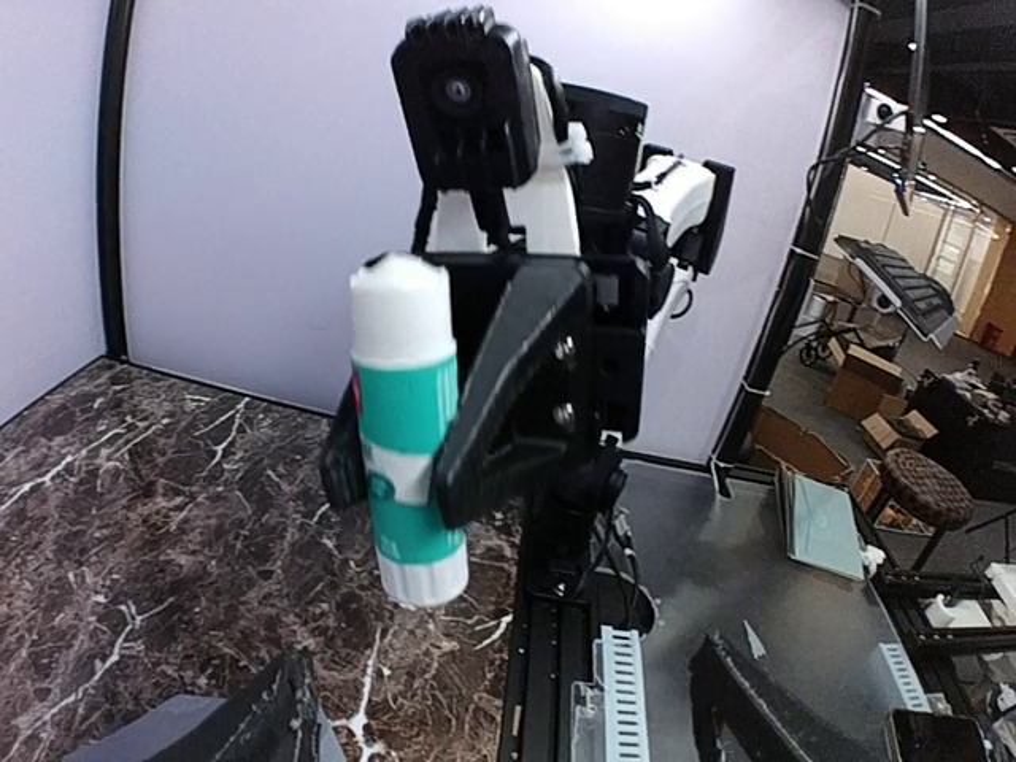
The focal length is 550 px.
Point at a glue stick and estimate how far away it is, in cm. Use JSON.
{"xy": [404, 342], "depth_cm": 10.6}
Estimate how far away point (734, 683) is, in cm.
7.3
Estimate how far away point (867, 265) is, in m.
0.535
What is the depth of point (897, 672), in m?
0.452
